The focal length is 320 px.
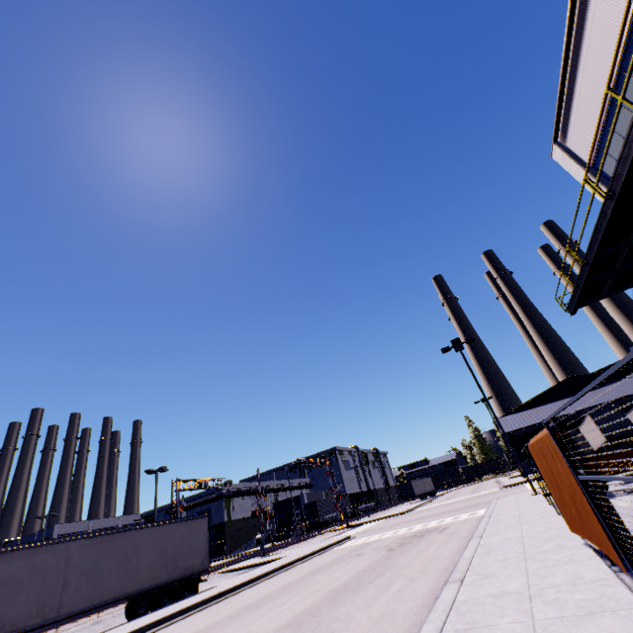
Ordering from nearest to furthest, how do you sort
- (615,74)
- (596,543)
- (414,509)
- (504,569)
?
(596,543) → (504,569) → (615,74) → (414,509)

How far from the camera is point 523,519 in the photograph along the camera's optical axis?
1152 cm

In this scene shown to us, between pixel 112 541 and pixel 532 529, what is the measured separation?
17553mm

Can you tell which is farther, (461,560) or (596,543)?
(461,560)

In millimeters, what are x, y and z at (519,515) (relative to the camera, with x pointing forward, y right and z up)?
(12602, 8093, -7935)

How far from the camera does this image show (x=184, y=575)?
16938 millimetres

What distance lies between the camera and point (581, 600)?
14.3 ft

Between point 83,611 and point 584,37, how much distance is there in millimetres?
29931

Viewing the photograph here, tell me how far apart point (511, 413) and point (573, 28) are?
48.8m

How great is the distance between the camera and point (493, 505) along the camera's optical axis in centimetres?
1830

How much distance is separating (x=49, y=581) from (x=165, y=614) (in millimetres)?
4972

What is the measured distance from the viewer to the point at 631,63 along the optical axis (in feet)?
21.9

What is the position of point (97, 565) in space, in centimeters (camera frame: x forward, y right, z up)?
(1411, -977, -1109)

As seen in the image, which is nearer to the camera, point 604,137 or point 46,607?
point 46,607

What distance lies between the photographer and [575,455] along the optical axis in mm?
4047

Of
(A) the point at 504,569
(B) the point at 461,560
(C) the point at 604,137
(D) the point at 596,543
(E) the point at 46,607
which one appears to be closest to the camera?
(D) the point at 596,543

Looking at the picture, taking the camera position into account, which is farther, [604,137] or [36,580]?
[604,137]

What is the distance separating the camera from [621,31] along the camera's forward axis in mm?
6551

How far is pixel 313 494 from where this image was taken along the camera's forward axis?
67375 millimetres

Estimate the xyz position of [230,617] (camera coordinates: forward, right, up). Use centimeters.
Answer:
(1027, -277, -977)

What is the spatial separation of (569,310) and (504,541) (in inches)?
499

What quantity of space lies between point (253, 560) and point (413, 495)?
3887 cm

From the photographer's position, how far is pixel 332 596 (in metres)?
9.36
